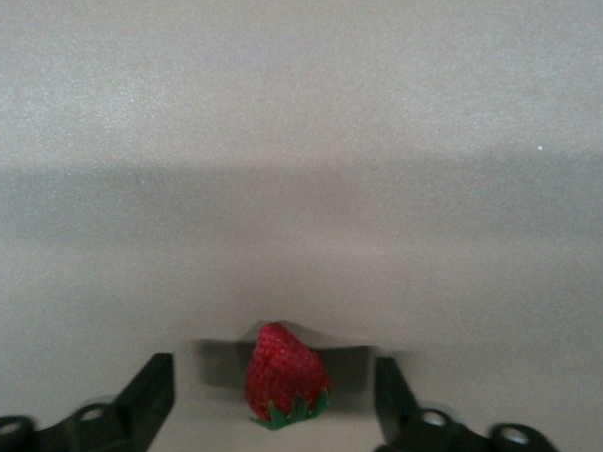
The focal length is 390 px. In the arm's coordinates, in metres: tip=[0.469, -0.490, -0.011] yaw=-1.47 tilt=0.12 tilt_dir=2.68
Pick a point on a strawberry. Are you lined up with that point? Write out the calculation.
Strawberry: at (288, 380)
Spot straight below the gripper: (274, 381)
Error right in the picture ~ 0.009 m
Error up in the picture ~ 0.016 m
Picture right, in the arm's axes = (cos(yaw), sin(yaw)) = (cos(-1.47), sin(-1.47)) = (0.101, -0.995)
Picture up, in the arm's axes = (-sin(yaw), cos(yaw)) = (0.995, 0.101)
Move = error right * picture right + error up * picture up = 0.009 * (0.101, -0.995) + 0.016 * (0.995, 0.101) = (0.017, -0.007) m
Target = tip + move = (0.469, -0.490) + (0.017, -0.007) = (0.486, -0.497) m
Distance to move = sqrt(0.017**2 + (-0.007)**2) = 0.018 m
Lined up (within 0.02 m)? 0.018 < 0.02, so yes
